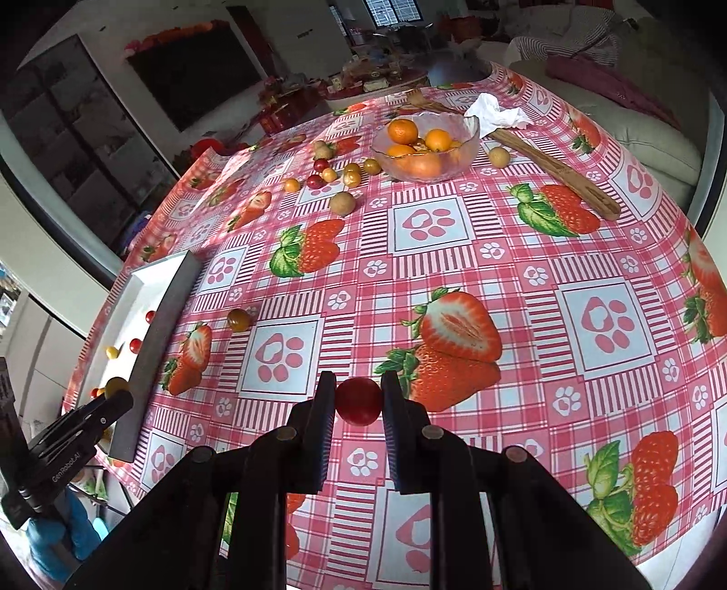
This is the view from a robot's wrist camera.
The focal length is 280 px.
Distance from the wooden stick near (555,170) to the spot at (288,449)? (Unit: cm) Between the spot at (288,449) and the wooden stick near (555,170), the distance is 32.5 centimetres.
